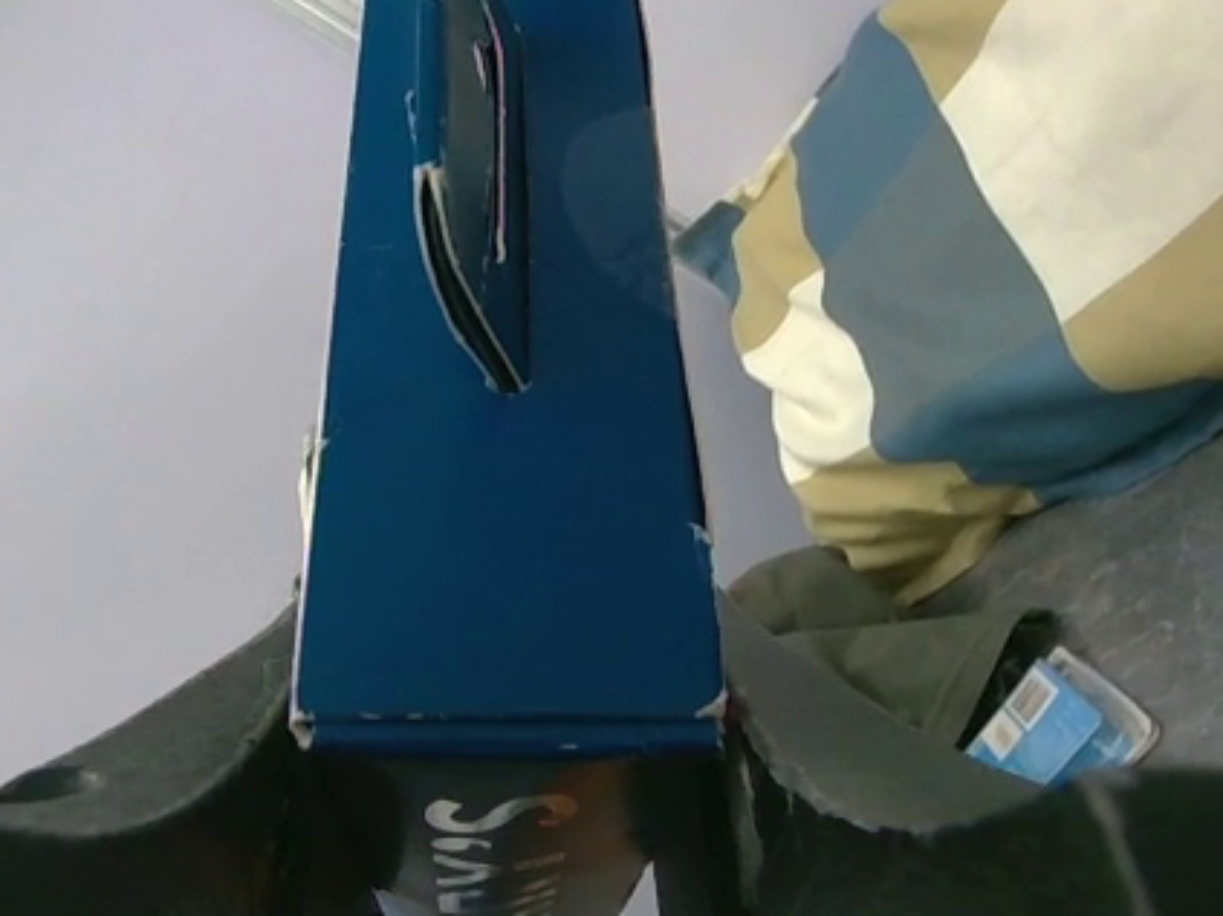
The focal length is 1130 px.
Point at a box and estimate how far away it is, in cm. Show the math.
Pixel: (507, 616)
Endpoints: (316, 458), (695, 458)
Apparent span = 695 - 316 = 379 px
Actual span: about 3.2 cm
Depth = focal length * actual span / apparent span = 1130 * 3.2 / 379 = 9.5 cm
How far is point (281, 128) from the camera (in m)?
1.028
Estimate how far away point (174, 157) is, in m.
0.999
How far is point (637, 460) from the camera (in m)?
0.097
